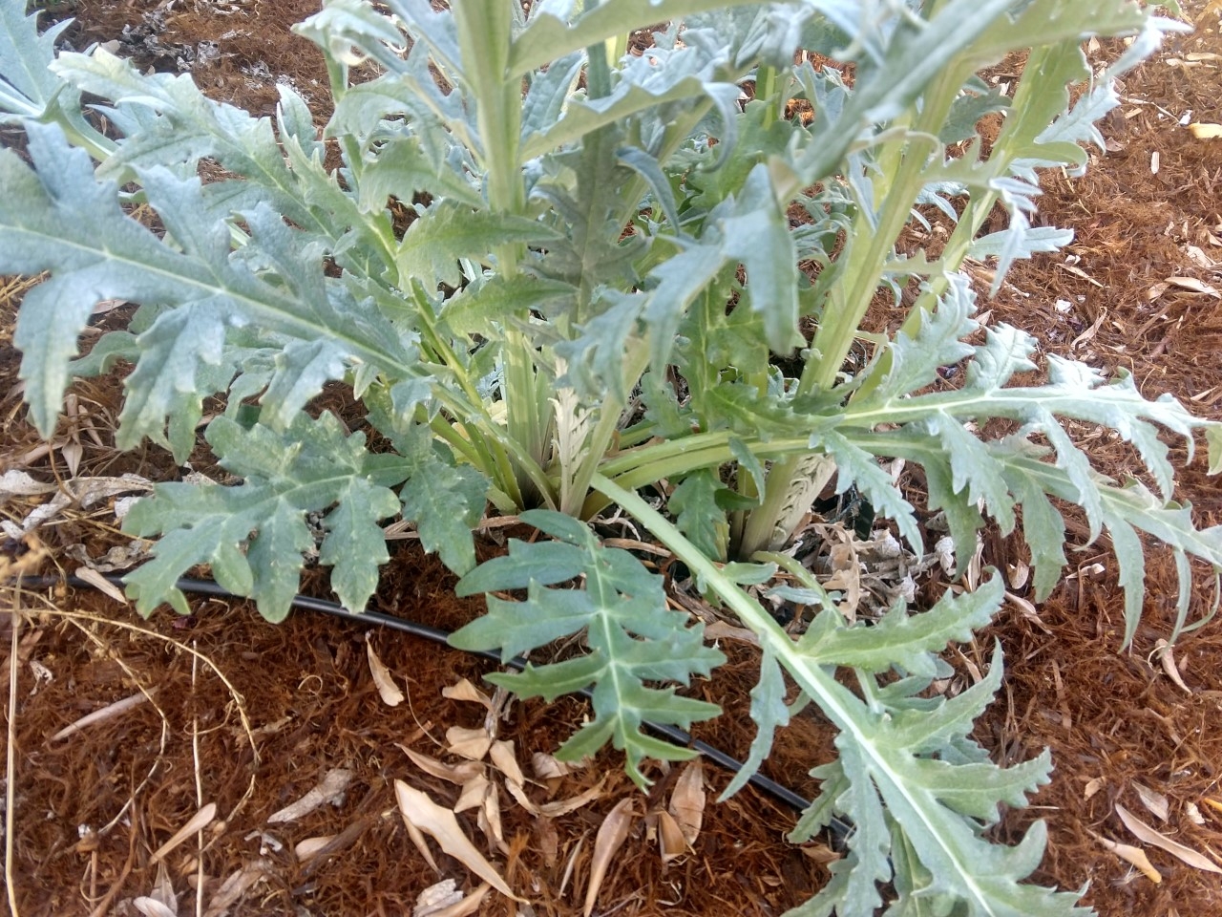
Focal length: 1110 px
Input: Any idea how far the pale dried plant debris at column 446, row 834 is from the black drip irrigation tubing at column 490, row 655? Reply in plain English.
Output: Going straight from the pale dried plant debris at column 446, row 834 to the black drip irrigation tubing at column 490, row 655 covers 123 mm.
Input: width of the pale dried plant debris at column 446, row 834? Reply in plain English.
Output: The span of the pale dried plant debris at column 446, row 834 from edge to edge is 20 mm.
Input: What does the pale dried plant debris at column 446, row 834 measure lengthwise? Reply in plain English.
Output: The actual length of the pale dried plant debris at column 446, row 834 is close to 110 mm.
